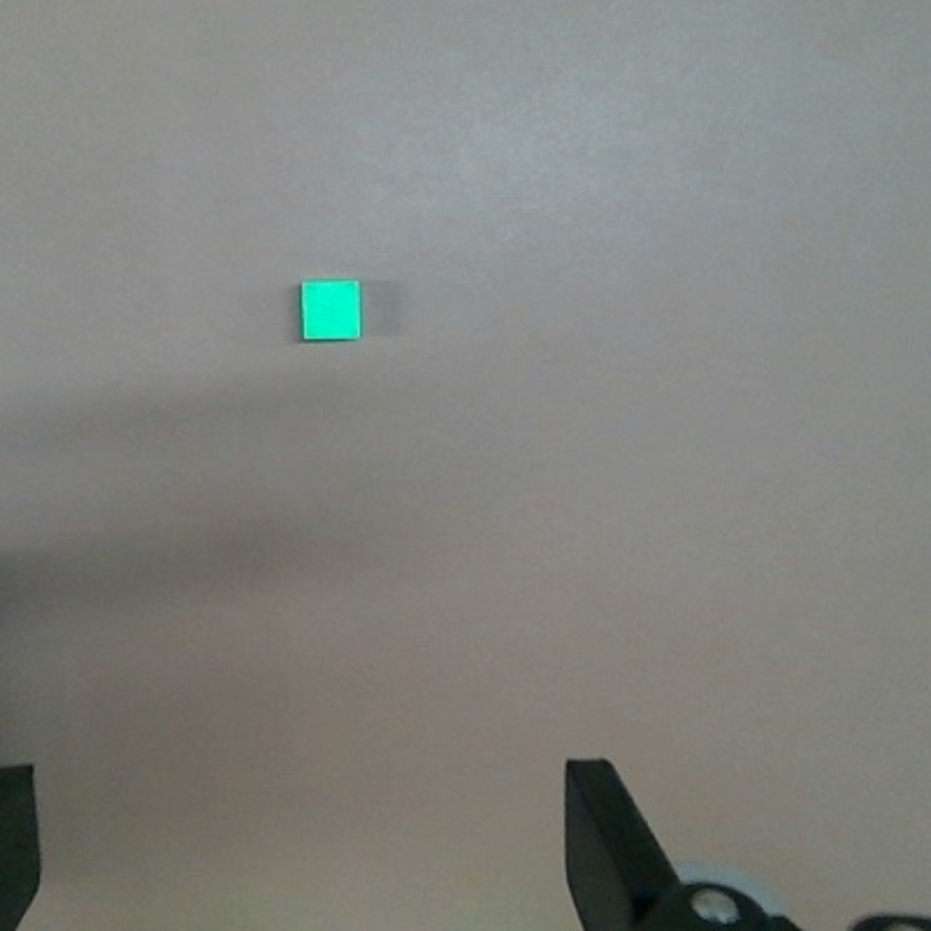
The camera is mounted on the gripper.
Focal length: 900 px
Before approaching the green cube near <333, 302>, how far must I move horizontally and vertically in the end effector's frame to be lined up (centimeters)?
left 0.2, then up 10.5

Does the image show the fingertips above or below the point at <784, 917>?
above

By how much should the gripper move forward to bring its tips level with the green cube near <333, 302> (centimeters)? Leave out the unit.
40.3

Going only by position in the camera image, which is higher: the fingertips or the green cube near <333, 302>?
the green cube near <333, 302>

